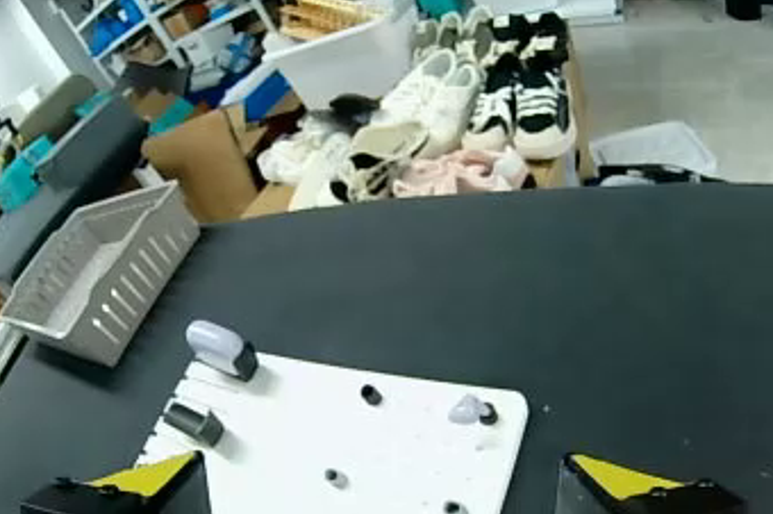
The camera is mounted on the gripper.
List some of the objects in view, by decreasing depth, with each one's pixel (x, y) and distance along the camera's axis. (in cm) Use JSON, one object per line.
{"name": "cardboard box", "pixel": [192, 17], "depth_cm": 330.4}
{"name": "cardboard box", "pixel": [203, 153], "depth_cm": 159.9}
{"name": "white sneaker", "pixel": [410, 96], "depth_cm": 95.6}
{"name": "white sneaker", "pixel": [446, 112], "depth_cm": 92.2}
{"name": "black sneaker", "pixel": [492, 119], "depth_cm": 84.4}
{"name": "white sneaker", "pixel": [376, 155], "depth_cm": 82.0}
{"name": "black sneaker", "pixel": [544, 128], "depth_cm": 77.2}
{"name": "grey plastic basket", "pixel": [87, 289], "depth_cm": 66.2}

